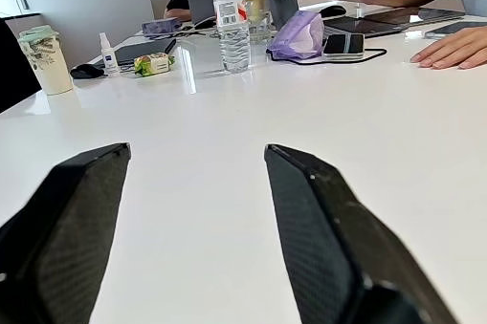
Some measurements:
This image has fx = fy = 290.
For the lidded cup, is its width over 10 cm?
Nope
